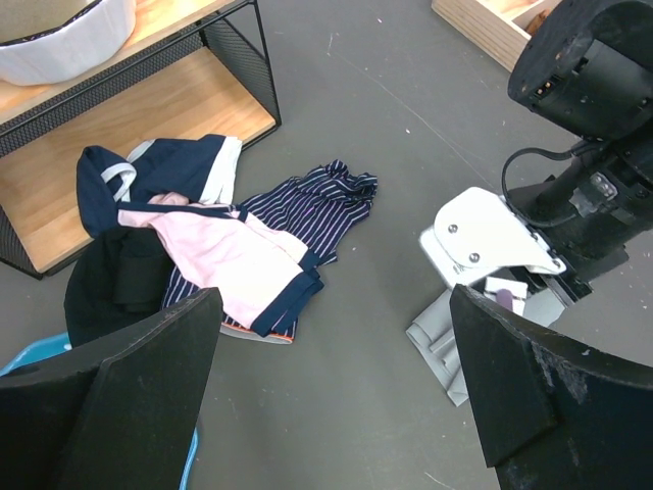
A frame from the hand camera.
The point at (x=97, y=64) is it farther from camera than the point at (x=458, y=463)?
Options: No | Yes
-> No
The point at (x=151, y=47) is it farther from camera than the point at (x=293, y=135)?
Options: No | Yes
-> No
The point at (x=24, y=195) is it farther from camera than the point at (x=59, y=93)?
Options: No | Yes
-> Yes
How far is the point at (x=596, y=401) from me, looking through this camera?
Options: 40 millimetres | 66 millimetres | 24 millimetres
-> 66 millimetres
